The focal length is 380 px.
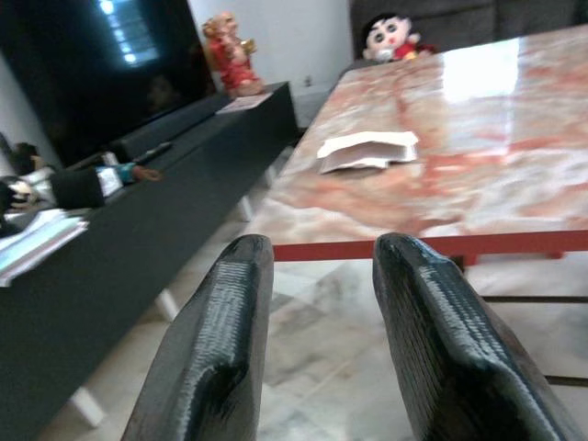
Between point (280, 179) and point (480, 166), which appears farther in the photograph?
point (280, 179)

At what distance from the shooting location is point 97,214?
0.92 meters

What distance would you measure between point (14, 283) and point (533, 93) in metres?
0.99

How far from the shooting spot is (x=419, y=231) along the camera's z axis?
293mm

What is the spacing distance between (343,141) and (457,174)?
5.46 inches

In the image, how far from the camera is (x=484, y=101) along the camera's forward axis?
0.54 m

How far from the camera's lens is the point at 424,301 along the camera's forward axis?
0.214 ft

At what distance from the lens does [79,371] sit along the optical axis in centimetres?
86.5

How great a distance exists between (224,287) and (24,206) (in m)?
1.23

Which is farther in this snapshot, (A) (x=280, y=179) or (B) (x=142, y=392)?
(A) (x=280, y=179)

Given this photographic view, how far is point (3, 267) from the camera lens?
2.338 ft

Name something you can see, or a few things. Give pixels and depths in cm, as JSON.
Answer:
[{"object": "paper", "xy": [366, 150], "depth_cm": 41.7}]

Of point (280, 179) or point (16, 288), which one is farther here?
point (16, 288)

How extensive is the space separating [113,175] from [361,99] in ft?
2.36

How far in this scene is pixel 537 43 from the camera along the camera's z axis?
2.644 ft

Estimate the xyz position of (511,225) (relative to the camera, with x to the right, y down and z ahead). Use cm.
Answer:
(15.9, 0.6, 27.4)

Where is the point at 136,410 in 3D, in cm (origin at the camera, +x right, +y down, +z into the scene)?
(-2.4, 2.9, 5.5)

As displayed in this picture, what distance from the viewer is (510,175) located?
1.110 feet
